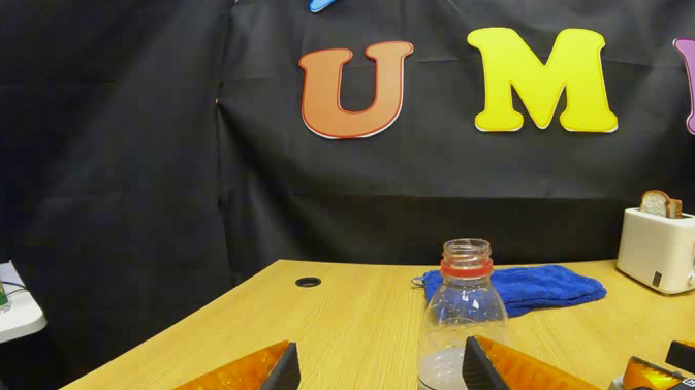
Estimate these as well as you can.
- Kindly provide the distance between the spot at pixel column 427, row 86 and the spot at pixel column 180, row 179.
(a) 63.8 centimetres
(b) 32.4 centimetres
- (a) 63.8 centimetres
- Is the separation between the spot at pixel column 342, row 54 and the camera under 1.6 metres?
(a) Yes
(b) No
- (a) Yes
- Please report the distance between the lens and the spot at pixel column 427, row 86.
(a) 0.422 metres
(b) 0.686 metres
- (b) 0.686 metres
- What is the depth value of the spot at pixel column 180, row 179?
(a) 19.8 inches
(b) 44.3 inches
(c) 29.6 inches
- (c) 29.6 inches
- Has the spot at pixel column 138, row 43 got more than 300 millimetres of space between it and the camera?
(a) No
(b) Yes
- (b) Yes
